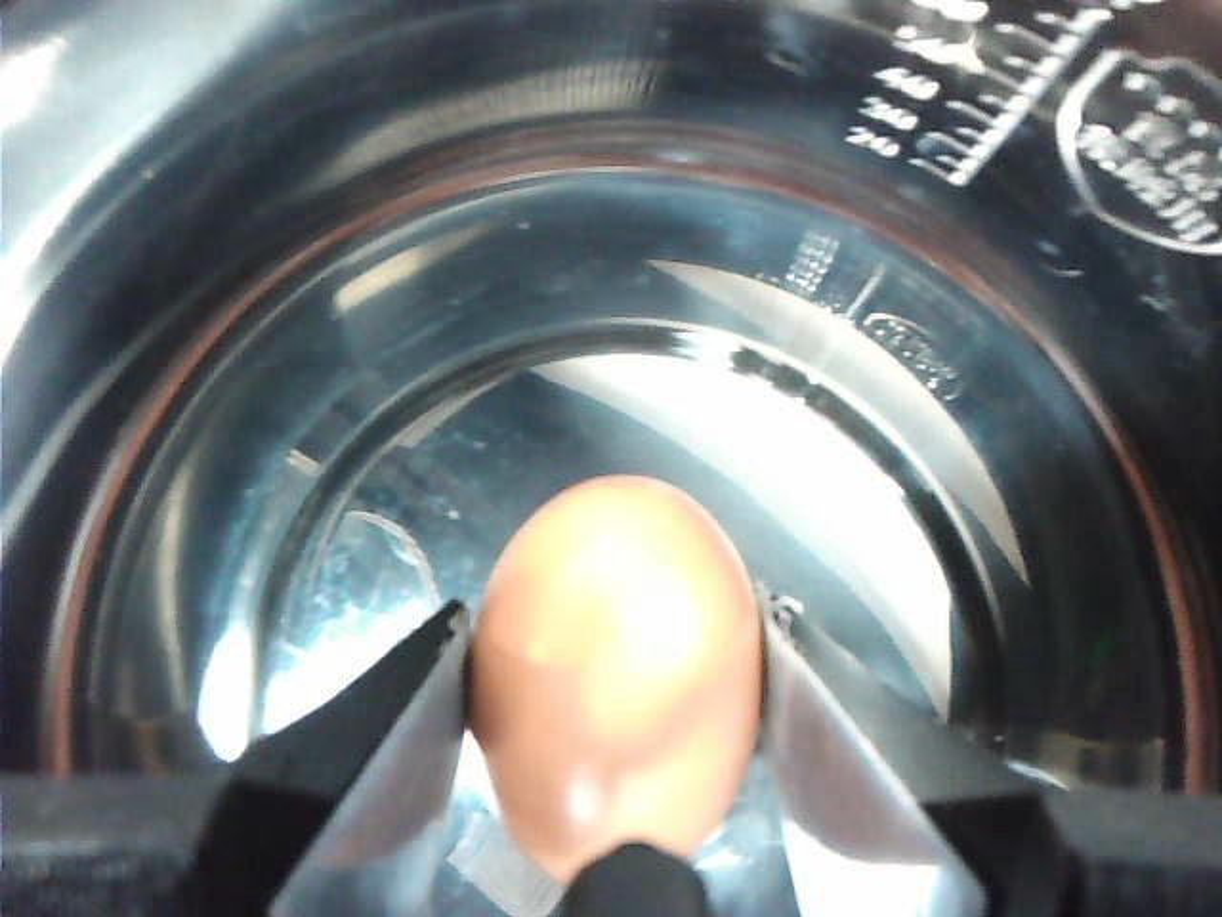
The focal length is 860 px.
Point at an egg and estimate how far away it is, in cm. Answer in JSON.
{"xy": [617, 682], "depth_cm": 10.4}
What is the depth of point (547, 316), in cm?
16.2
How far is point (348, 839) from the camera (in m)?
0.088
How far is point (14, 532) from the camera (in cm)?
11.9
